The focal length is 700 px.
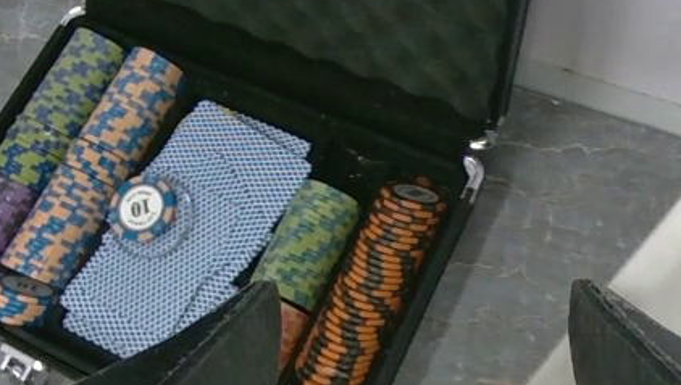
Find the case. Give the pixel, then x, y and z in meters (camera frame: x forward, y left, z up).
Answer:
[238,215], at (0.424, 0.059, -0.014)

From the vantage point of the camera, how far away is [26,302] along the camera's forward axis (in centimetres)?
42.0

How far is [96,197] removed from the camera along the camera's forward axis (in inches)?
17.18

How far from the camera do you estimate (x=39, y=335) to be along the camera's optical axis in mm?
417

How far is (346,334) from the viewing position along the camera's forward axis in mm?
375

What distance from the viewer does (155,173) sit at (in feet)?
1.47

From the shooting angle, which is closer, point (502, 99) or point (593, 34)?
point (502, 99)

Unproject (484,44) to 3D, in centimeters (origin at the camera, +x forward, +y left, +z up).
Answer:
(35.0, -7.4, 7.5)

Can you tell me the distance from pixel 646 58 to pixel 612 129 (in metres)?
0.05

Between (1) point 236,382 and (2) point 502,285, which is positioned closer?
(1) point 236,382

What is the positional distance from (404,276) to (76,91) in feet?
0.78

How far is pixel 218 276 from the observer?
41.8 cm

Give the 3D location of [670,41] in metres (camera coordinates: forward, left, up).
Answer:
(0.375, -0.187, 0.086)

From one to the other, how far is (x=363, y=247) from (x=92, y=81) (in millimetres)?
208

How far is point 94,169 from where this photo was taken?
436mm

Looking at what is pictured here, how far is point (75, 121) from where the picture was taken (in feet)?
1.50

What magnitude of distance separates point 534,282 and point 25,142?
0.32m

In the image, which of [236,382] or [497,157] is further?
[497,157]
